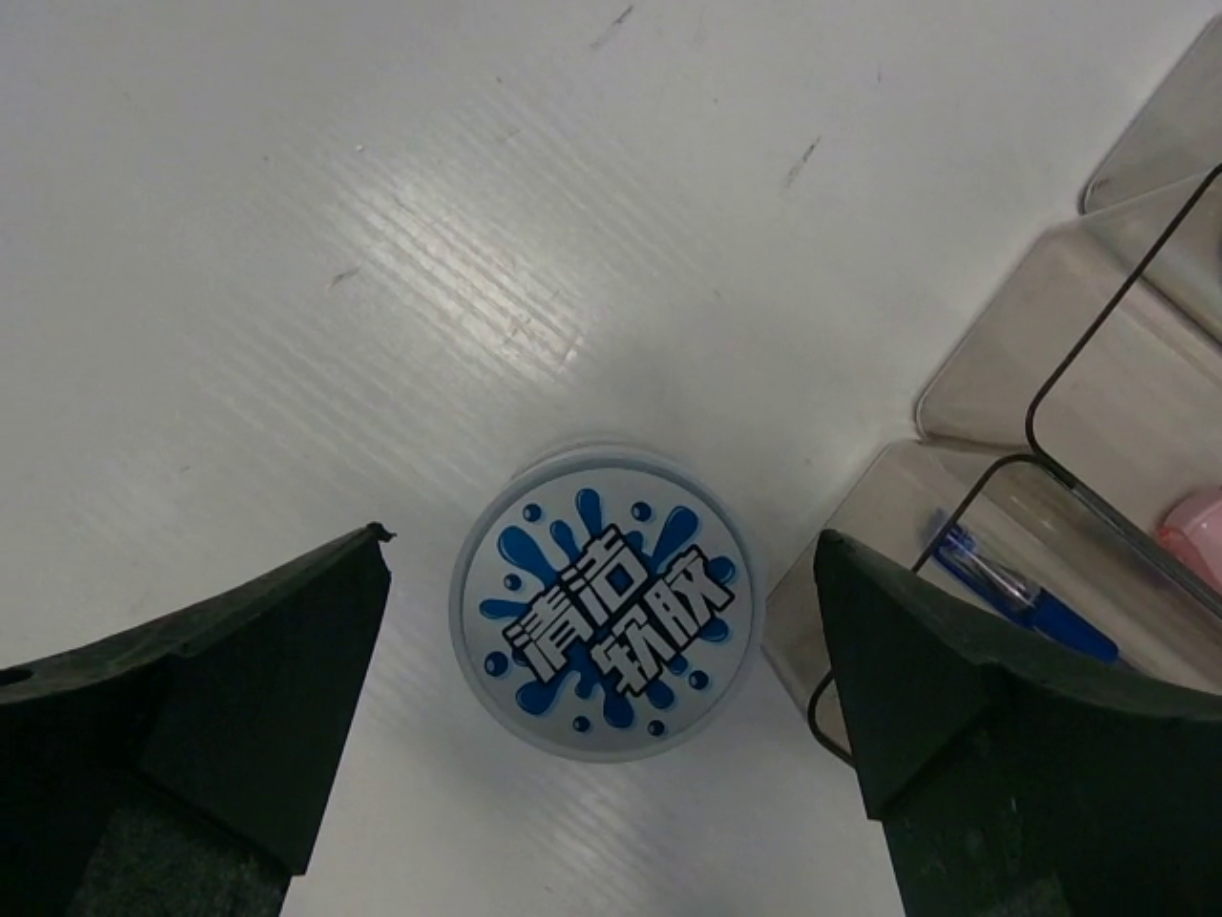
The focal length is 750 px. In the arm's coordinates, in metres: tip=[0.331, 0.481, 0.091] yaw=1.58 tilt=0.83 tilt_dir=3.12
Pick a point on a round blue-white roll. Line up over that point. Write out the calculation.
Round blue-white roll: pixel (602, 600)
Where the gripper would land: (598, 549)
Gap right in the image ≈ 0.001 m
Gap up in the image ≈ -0.011 m
Image right, in the arm's axes = (cos(yaw), sin(yaw)) = (cos(1.58), sin(1.58)) = (-0.009, 1.000)
Image up, in the arm's axes = (-sin(yaw), cos(yaw)) = (-1.000, -0.009)
Move = gap right × image right + gap up × image up = 0.001 × (-0.009, 1.000) + (-0.011) × (-1.000, -0.009) = (0.011, 0.001) m
New position = tip + move = (0.331, 0.481) + (0.011, 0.001) = (0.342, 0.482) m
Length of the move = √(0.011² + 0.001²) = 0.011 m
Already lined up (within 0.02 m)? 0.011 < 0.02, so yes
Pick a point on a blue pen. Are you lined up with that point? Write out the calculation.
Blue pen: pixel (1005, 572)
Where the gripper would land: (598, 549)
Gap right in the image ≈ 0.119 m
Gap up in the image ≈ -0.018 m
Image right, in the arm's axes = (cos(yaw), sin(yaw)) = (cos(1.58), sin(1.58)) = (-0.009, 1.000)
Image up, in the arm's axes = (-sin(yaw), cos(yaw)) = (-1.000, -0.009)
Move = gap right × image right + gap up × image up = 0.119 × (-0.009, 1.000) + (-0.018) × (-1.000, -0.009) = (0.017, 0.119) m
New position = tip + move = (0.331, 0.481) + (0.017, 0.119) = (0.348, 0.600) m
Length of the move = √(0.017² + 0.119²) = 0.120 m
Lined up (within 0.02 m)? 0.120 ≥ 0.02, so no
